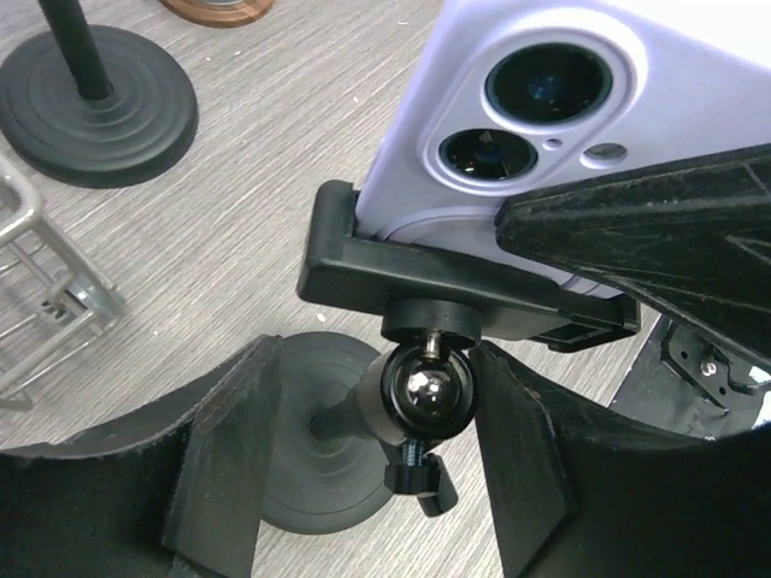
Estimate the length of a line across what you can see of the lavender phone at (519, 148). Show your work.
Physical size ≈ 5.6 cm
Opposite edges: (380, 148), (737, 148)
Apparent size = 737 - 380 = 357 px
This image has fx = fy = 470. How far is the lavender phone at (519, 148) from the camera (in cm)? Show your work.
Depth = focal length · physical size / apparent size = 470 · 5.6 / 357 = 7.4 cm
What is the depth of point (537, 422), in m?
0.088
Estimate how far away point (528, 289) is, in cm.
11.6
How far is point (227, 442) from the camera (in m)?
0.096
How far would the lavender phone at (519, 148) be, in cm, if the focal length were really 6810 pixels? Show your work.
Depth = focal length · physical size / apparent size = 6810 · 5.6 / 357 = 106.8 cm
